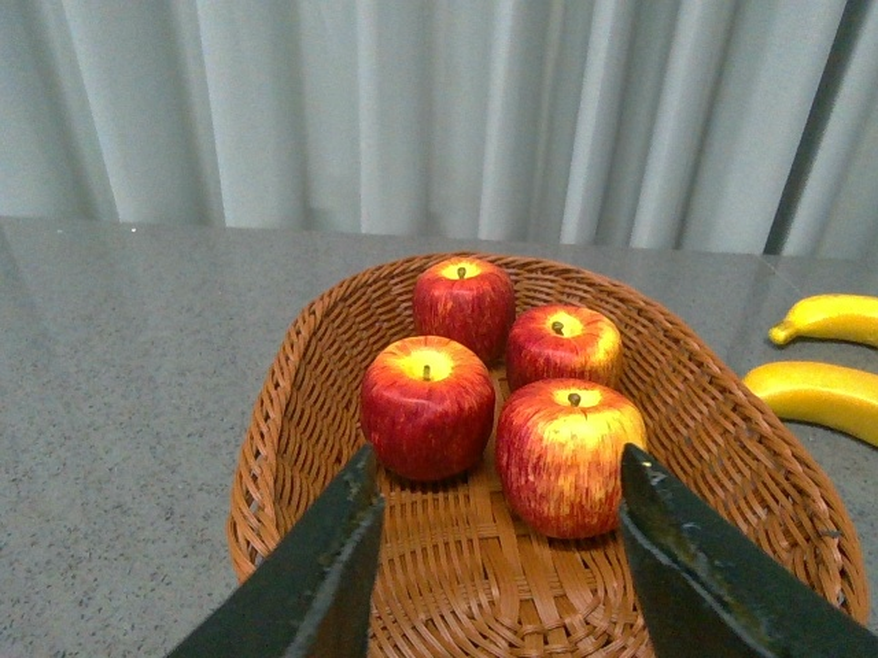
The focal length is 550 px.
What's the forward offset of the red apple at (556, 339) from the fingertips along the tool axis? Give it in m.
0.186 m
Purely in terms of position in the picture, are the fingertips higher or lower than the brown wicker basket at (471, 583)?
higher
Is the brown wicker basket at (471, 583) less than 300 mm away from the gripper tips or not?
yes
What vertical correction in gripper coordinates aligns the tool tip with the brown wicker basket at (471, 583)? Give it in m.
down 0.140 m
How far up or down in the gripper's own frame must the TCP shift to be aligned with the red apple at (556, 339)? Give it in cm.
down 8.4 cm
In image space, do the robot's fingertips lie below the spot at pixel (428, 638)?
no
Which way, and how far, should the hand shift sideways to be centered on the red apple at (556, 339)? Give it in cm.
right 5.7 cm
